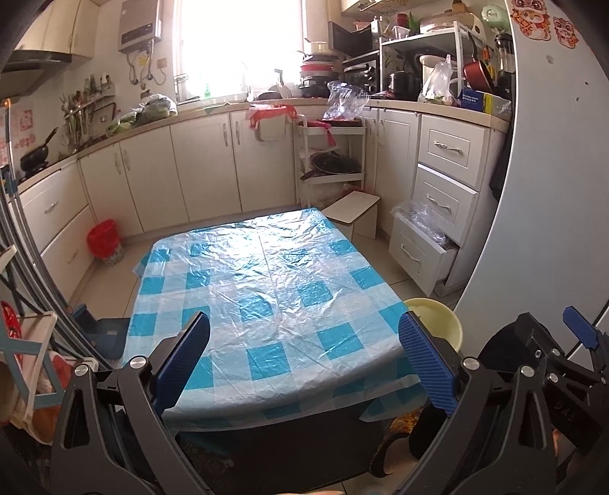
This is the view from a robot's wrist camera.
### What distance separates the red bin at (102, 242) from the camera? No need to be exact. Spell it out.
one thousand seventy-six millimetres

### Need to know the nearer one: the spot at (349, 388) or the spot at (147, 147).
the spot at (349, 388)

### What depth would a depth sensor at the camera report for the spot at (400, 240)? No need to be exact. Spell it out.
nine hundred sixty-four millimetres

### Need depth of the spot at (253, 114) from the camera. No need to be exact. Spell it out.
one thousand one hundred one millimetres

